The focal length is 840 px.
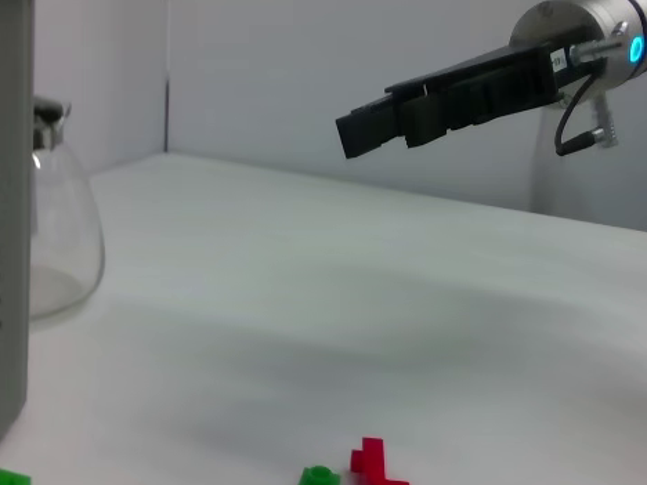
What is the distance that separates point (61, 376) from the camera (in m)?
0.421

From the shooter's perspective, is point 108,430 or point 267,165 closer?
point 108,430

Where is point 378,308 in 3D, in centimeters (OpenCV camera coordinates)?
(3.6, 4.3, 55.0)

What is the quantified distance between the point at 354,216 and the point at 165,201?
17.1cm

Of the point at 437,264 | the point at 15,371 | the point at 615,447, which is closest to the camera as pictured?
the point at 15,371

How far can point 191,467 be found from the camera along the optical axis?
355 millimetres

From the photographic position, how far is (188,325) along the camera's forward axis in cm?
49.7

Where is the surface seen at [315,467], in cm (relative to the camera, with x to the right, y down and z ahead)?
(-0.3, 9.2, 34.2)

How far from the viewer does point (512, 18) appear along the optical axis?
823 millimetres

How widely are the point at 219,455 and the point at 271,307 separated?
0.178 metres

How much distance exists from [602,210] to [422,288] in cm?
33.2

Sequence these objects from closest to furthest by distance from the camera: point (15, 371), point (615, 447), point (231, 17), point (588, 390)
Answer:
1. point (15, 371)
2. point (615, 447)
3. point (588, 390)
4. point (231, 17)

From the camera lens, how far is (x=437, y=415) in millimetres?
422

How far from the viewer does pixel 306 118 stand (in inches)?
35.23

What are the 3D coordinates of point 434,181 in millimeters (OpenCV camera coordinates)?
(115, -63, 882)

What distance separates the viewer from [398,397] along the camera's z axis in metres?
0.436

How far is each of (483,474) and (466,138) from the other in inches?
21.12

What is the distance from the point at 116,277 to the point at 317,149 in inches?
15.22

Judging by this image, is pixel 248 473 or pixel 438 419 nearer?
pixel 248 473

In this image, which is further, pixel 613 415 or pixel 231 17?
pixel 231 17

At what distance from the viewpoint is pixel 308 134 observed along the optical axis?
89.9cm

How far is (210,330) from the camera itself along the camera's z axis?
49.1 cm

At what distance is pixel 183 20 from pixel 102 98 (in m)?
0.144
